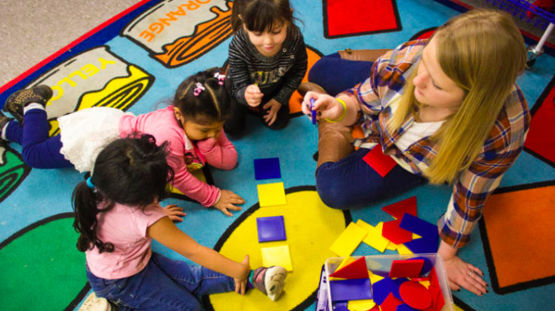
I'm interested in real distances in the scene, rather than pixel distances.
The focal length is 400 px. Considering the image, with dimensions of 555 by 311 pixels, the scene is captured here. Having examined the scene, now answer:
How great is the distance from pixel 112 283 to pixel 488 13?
106cm

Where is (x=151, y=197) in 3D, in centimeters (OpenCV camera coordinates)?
(-28, 9, 87)

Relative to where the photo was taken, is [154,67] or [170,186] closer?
[170,186]

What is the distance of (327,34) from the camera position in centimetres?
176

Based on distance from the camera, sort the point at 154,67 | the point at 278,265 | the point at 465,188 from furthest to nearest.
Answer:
the point at 154,67, the point at 278,265, the point at 465,188

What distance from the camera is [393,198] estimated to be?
4.38 feet

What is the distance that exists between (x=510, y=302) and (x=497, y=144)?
54cm

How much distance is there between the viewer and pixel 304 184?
53.6 inches

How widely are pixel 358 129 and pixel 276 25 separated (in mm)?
525

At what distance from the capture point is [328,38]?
5.74ft

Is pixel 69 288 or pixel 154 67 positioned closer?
pixel 69 288

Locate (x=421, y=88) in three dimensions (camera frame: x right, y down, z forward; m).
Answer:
(0.31, -0.14, 0.86)

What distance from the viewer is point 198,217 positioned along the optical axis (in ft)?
4.23

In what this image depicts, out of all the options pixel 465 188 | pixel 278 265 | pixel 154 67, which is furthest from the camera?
pixel 154 67

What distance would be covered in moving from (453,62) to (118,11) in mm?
1614

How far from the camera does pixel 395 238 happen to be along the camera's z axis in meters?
1.23

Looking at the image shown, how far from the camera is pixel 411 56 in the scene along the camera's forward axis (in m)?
1.01

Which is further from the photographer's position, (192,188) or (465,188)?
(192,188)

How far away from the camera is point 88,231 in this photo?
3.01 ft

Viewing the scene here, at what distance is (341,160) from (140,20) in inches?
45.9

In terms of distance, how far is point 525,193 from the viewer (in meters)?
1.33

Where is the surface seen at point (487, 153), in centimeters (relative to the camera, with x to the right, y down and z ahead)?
(49, 0, 93)

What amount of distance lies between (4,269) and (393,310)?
115cm
